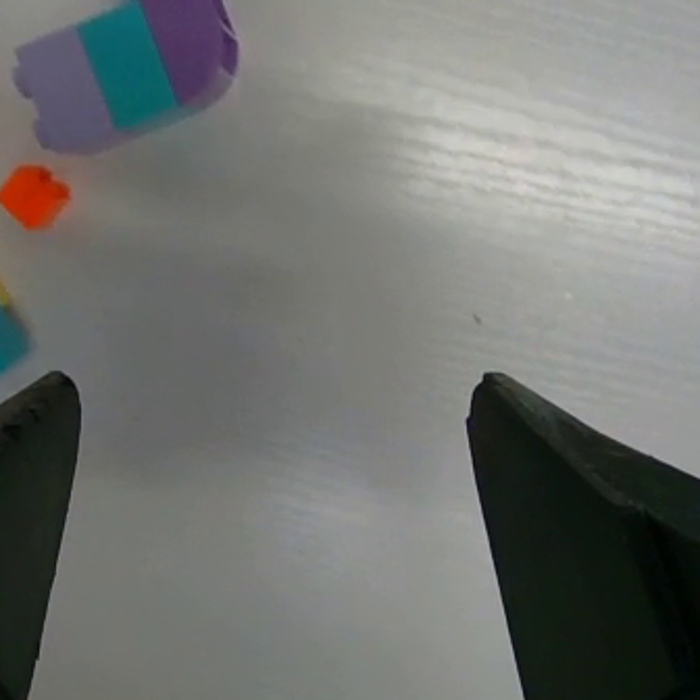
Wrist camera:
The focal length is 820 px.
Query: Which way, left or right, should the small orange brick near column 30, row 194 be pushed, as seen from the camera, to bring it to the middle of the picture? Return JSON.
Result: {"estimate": "right"}
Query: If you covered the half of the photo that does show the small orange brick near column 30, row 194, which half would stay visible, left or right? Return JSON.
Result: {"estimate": "right"}
